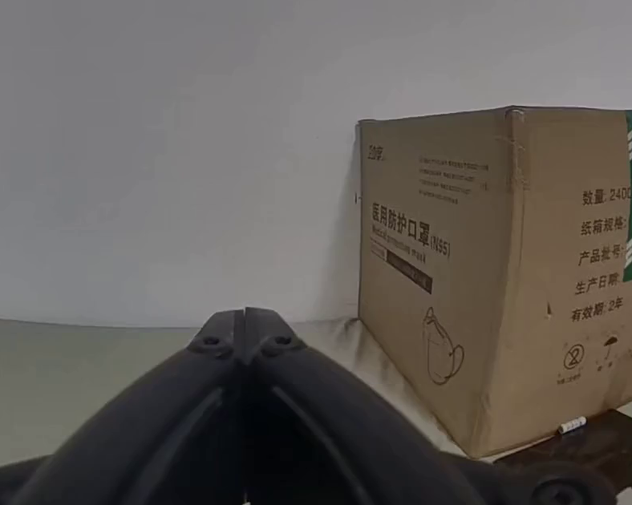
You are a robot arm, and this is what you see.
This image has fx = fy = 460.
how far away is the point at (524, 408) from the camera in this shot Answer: About 625mm.
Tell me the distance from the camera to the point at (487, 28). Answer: About 1091mm.
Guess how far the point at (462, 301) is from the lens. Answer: About 677mm.
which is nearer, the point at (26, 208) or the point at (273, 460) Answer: The point at (273, 460).
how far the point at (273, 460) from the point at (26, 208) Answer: About 1100mm.
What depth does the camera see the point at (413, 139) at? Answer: About 810mm.
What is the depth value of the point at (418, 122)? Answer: About 782mm.
